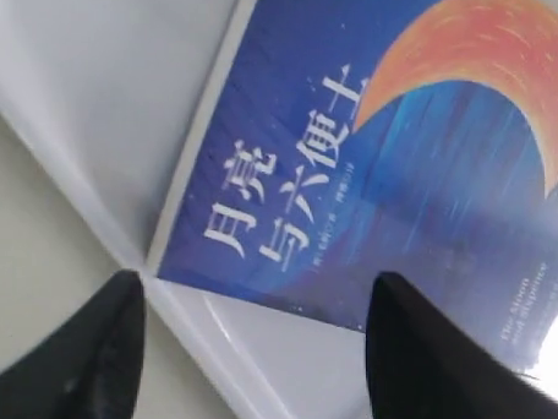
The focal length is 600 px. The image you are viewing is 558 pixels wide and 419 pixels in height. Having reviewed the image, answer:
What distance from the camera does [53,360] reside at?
0.084 m

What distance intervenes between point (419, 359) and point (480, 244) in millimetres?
181

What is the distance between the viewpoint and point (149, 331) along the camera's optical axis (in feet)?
0.675

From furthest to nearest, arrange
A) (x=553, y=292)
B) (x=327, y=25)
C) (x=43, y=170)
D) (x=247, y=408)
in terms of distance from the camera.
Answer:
(x=553, y=292), (x=247, y=408), (x=327, y=25), (x=43, y=170)

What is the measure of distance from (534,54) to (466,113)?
1.54 inches

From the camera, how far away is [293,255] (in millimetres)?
217

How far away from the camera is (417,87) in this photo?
8.84 inches

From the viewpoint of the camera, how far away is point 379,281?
0.388ft

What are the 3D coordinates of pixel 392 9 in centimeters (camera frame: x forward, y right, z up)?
(21.0, 4.0, 7.1)

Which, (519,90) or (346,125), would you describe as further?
(519,90)

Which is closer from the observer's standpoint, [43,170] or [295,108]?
[43,170]

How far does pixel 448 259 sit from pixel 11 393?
207mm

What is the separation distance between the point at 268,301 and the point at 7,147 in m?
0.100

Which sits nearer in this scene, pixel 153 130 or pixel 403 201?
pixel 153 130

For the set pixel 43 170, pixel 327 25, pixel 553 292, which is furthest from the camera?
pixel 553 292

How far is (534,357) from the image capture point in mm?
298

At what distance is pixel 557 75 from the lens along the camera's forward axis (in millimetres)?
253

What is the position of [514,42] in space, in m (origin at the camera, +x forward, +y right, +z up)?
(0.238, 0.093, 0.066)

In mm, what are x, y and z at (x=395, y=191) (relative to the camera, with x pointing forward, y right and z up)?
(233, 45, 7)

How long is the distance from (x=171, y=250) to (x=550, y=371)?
0.751ft

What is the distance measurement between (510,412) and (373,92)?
155 mm

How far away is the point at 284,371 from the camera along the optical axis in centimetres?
23.7

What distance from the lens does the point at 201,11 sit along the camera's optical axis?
0.183 metres
